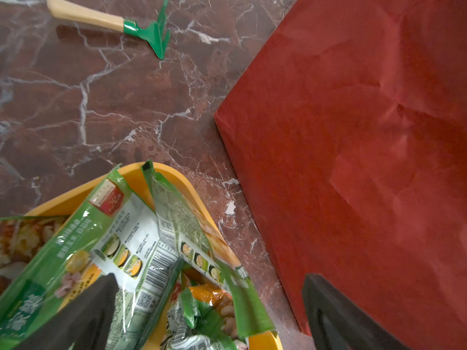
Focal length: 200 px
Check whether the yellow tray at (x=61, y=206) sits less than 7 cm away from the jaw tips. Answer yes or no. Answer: no
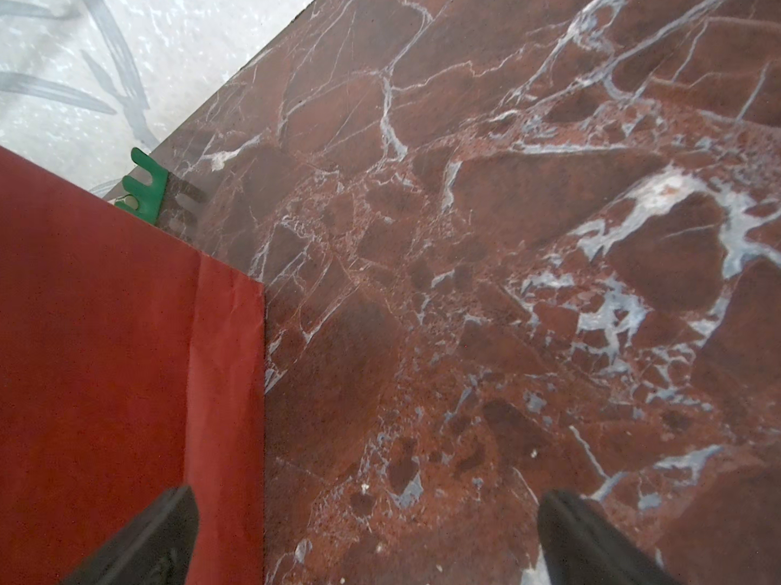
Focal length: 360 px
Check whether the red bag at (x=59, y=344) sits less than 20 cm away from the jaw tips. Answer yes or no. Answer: yes
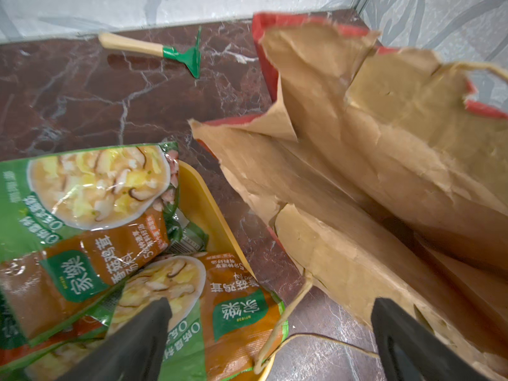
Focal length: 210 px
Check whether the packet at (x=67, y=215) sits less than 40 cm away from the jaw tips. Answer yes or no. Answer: yes
